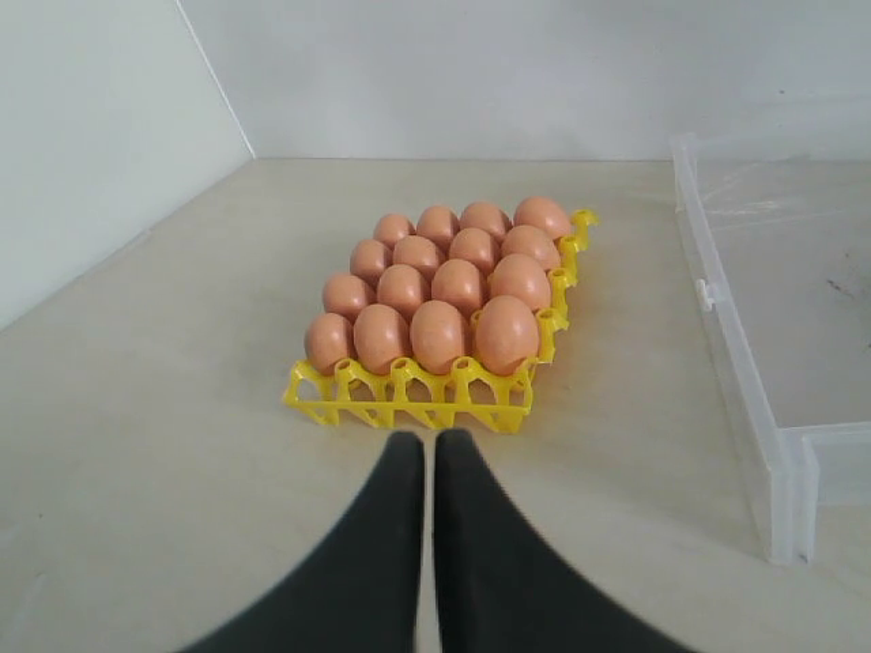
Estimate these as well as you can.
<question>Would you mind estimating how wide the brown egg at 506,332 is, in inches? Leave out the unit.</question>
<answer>1.7</answer>
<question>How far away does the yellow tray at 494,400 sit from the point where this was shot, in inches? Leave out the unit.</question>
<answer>18.5</answer>
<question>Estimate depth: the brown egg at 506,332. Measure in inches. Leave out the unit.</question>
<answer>17.7</answer>
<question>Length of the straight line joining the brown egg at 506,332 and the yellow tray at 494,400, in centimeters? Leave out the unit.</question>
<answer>5.4</answer>
